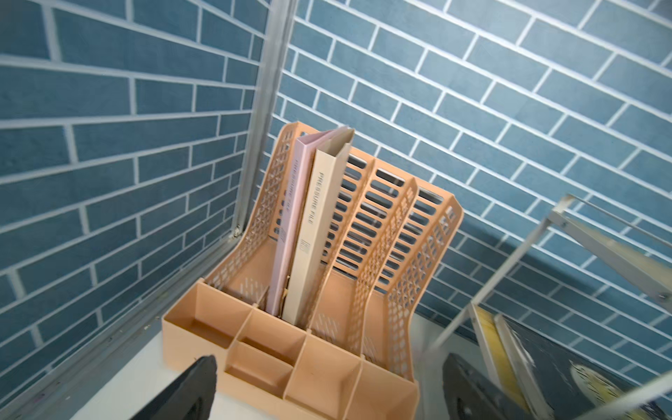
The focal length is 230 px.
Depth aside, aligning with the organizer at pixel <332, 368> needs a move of 5 mm right and 225 mm down.
